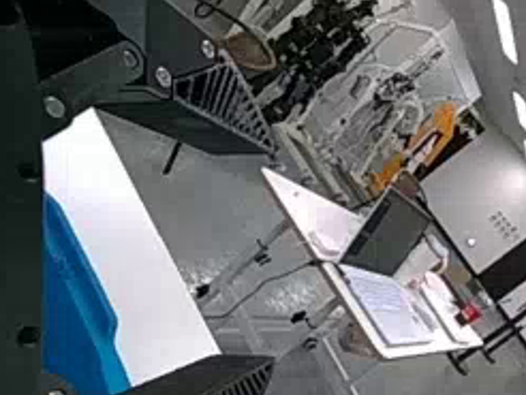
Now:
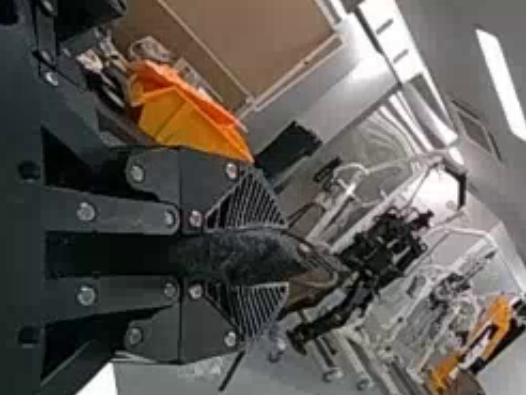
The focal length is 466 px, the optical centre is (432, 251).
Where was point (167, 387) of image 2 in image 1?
hidden
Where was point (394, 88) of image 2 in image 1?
out of view
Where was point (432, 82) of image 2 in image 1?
out of view
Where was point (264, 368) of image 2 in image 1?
[206, 157]
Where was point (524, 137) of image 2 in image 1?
out of view
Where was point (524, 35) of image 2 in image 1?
out of view
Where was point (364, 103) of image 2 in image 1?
out of view
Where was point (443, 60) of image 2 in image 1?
out of view
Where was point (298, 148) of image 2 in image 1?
out of view
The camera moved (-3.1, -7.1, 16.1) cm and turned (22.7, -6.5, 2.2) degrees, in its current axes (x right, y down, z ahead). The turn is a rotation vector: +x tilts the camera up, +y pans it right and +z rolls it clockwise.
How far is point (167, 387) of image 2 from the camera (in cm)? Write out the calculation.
In image 1: hidden, so can't triangulate
Depth ≈ 190.0 cm
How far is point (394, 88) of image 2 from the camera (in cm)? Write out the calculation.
In image 1: out of view, so can't triangulate
Depth ≈ 512.0 cm
